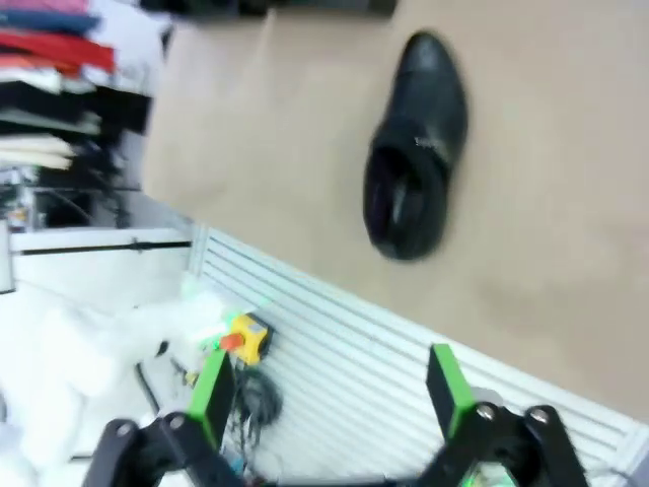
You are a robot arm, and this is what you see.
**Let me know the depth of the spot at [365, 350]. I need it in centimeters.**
The spot at [365, 350] sits about 63.7cm away.

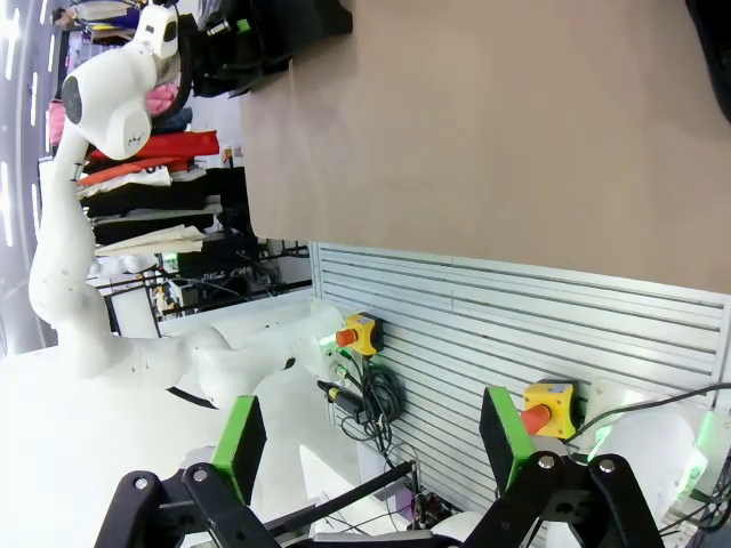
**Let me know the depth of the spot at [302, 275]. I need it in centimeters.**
The spot at [302, 275] sits about 291.7cm away.

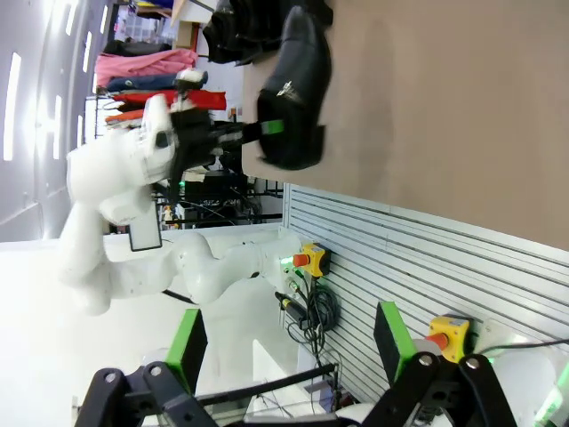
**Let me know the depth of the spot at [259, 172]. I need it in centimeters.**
The spot at [259, 172] sits about 101.5cm away.

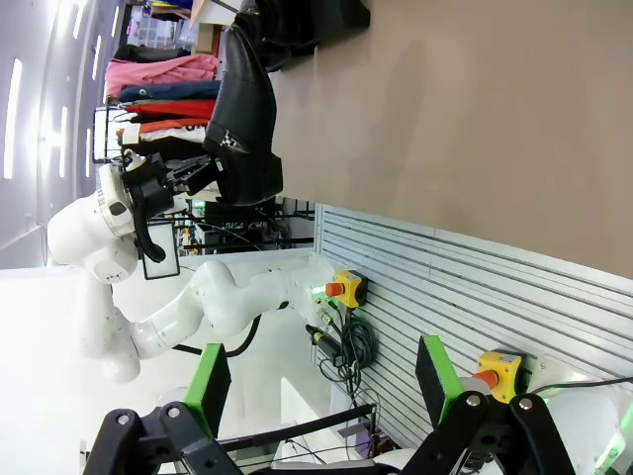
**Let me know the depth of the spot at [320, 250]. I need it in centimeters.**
The spot at [320, 250] sits about 115.6cm away.

